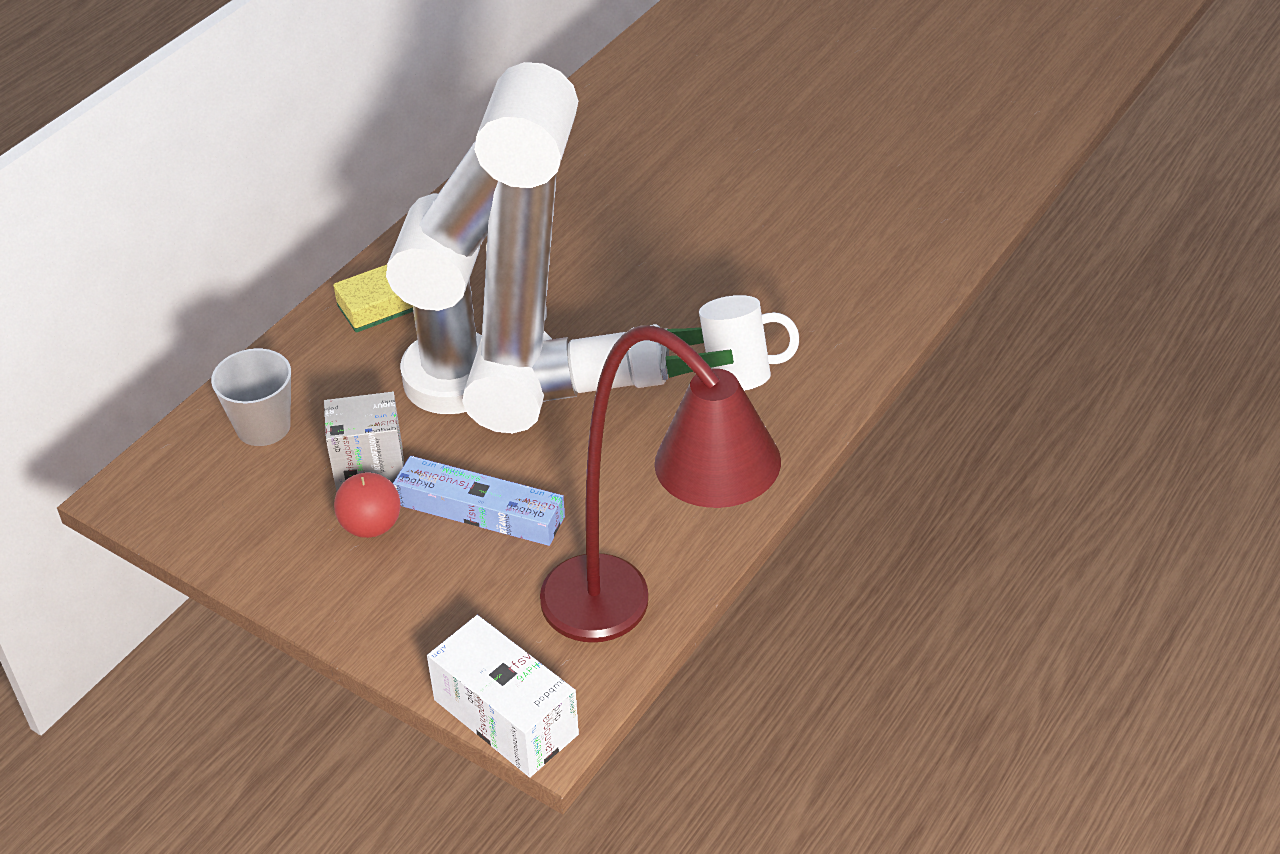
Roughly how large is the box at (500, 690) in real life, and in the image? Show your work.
Actual size ≈ 15.2 cm
Opposite edges: (441, 643), (566, 744)
Size in the image = √((566 - 441)² + (744 - 643)²) = 161 px
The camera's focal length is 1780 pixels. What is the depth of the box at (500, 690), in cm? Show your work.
Distance from the camera = focal length · actual size / size in the image = 1780 · 15.2 / 161 = 168.0 cm
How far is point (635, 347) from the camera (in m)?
1.911
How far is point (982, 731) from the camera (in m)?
2.421
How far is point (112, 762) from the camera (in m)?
2.409
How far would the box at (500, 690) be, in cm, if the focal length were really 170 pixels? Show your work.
Distance from the camera = focal length · actual size / size in the image = 170 · 15.2 / 161 = 16.0 cm
